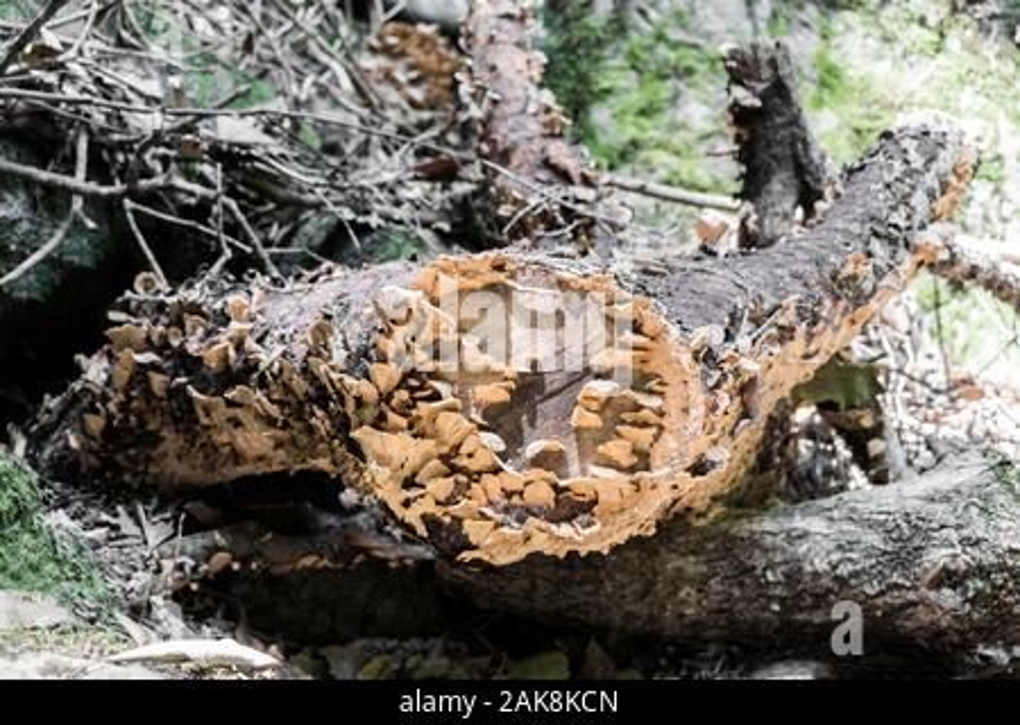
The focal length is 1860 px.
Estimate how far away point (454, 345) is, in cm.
158.1
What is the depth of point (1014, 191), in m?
2.04
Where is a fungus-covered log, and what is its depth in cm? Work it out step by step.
Pixel: (506, 372)
Edges: (51, 454), (928, 257)
Size in pixels = √((928 − 51)² + (454 − 257)²) = 899 px
True size ≈ 80.0 cm
Distance = focal length × true size / size in pixels = 1860 × 80.0 / 899 = 165.5 cm
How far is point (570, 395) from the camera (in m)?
1.61
